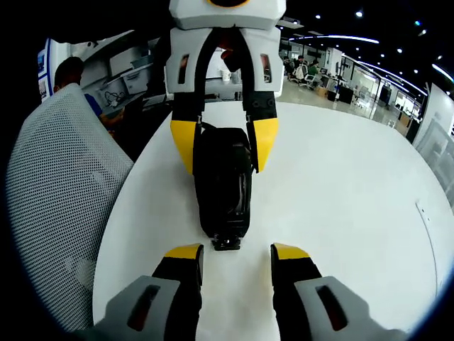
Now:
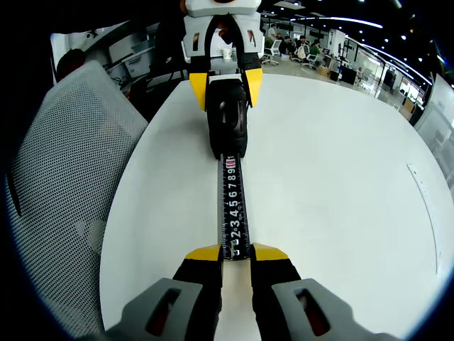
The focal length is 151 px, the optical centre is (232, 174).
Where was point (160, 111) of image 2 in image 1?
[149, 145]
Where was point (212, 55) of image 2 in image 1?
[209, 76]
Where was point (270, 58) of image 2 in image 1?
hidden
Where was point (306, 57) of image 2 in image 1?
[304, 78]
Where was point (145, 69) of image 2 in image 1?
[142, 87]
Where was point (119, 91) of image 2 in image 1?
[102, 121]
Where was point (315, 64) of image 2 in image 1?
[312, 84]
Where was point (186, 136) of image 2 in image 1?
[176, 188]
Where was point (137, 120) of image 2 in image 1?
[123, 157]
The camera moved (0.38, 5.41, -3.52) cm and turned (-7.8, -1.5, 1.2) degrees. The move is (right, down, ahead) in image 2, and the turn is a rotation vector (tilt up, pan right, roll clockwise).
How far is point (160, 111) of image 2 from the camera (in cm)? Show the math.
Same point in image 1: (149, 145)
Lens distortion: too large to triangulate
Depth by eye ≈ 29.9 cm
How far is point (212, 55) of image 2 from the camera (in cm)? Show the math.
Same point in image 1: (209, 76)
Lens distortion: too large to triangulate
Depth by eye ≈ 87.2 cm
